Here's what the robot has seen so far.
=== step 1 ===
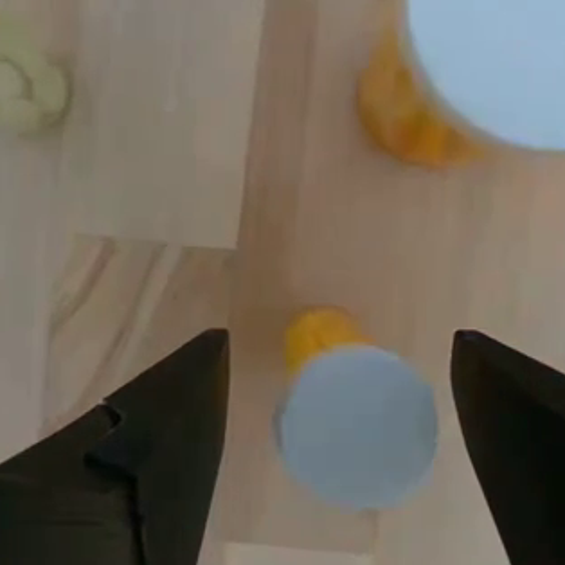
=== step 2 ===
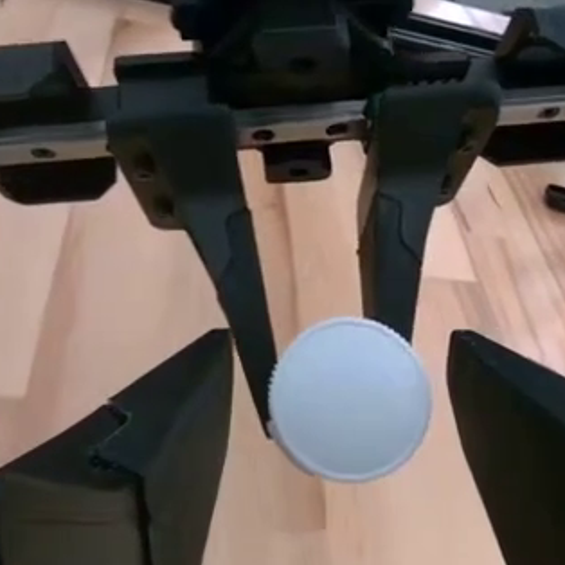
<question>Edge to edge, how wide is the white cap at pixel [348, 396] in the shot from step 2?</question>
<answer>27 millimetres.</answer>
